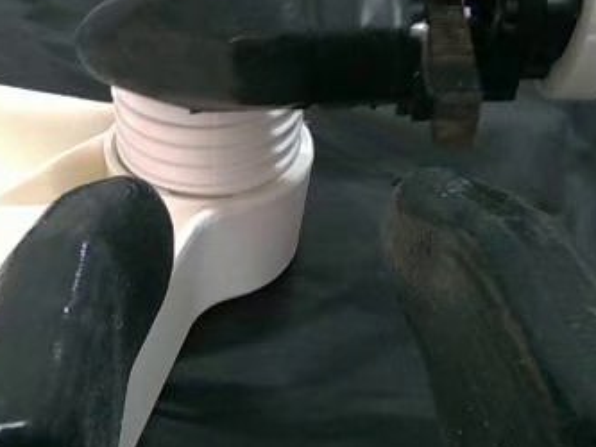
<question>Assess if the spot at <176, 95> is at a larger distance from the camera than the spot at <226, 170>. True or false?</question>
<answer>false</answer>
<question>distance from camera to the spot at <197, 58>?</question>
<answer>Maybe 148 millimeters.</answer>
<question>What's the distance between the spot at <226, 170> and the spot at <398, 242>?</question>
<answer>Roughly 88 millimeters in a straight line.</answer>
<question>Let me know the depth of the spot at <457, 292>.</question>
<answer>The spot at <457, 292> sits about 79 millimeters away.</answer>
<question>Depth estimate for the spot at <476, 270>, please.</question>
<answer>74 millimeters from the camera.</answer>
